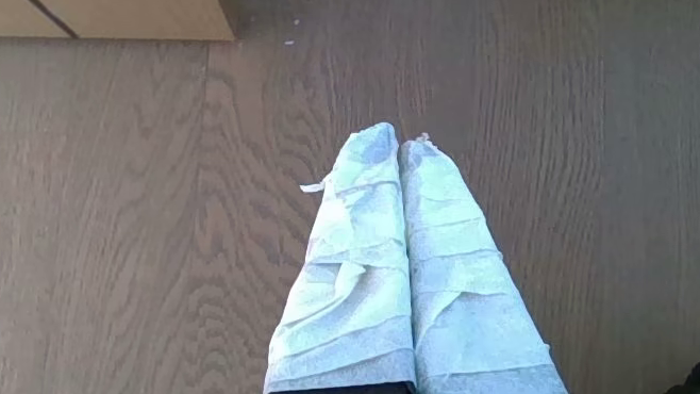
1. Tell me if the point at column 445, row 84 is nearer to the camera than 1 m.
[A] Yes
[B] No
A
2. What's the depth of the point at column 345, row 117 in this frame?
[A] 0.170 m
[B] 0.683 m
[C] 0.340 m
B
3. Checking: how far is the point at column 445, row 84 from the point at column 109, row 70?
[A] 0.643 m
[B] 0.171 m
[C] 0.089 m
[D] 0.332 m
D
